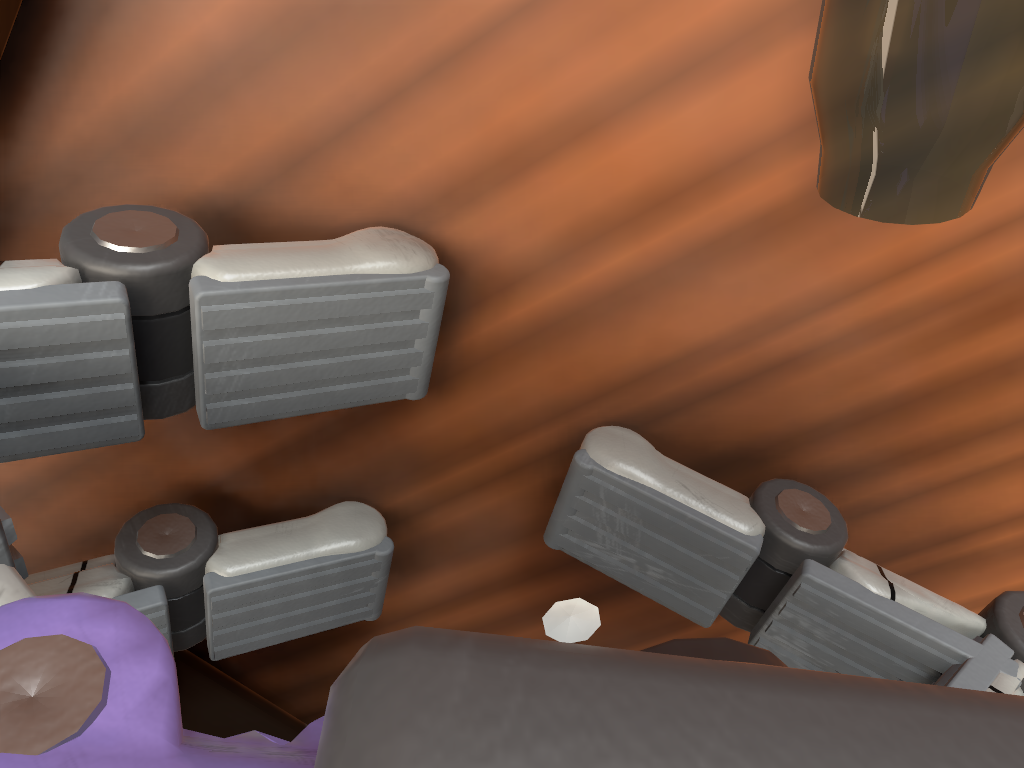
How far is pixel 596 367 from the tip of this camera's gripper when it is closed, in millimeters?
47

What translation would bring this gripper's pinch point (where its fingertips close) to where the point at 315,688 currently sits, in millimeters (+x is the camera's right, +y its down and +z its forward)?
(-41, 84, 16)

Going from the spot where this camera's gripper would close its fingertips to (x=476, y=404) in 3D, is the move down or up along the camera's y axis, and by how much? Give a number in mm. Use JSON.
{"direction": "down", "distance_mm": 18}

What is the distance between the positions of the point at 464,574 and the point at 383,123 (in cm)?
8.7

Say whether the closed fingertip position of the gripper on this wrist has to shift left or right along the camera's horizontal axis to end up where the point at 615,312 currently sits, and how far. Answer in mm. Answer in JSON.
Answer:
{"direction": "right", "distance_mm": 20}

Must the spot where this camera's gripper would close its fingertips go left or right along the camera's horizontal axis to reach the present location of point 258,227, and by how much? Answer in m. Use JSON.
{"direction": "left", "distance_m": 0.029}

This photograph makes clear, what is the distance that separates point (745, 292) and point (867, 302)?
1.8cm

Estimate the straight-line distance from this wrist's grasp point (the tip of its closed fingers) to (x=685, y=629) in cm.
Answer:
7.7

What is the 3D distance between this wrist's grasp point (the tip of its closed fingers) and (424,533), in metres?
0.047

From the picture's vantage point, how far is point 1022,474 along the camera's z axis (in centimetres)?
12.5

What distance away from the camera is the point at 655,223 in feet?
0.316

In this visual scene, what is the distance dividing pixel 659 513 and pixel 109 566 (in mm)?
83

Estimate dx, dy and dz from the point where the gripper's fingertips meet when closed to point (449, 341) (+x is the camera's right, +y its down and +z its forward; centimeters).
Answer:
(-0.5, 0.8, -4.5)

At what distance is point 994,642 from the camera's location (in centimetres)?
10.0

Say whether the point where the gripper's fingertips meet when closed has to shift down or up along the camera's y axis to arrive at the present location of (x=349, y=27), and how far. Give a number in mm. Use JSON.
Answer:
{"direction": "up", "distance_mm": 25}

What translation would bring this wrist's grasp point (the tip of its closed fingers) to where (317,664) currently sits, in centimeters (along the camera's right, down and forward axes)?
(-3.8, 7.7, 0.9)

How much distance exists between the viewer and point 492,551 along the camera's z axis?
0.138 m

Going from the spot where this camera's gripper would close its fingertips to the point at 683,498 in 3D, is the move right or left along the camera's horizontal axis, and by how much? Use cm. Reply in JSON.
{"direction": "right", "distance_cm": 3.0}

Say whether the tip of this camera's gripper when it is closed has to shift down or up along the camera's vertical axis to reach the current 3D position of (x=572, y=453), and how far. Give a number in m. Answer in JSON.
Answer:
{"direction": "down", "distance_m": 0.026}

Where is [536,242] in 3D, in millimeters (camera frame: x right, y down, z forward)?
(3, -19, 98)
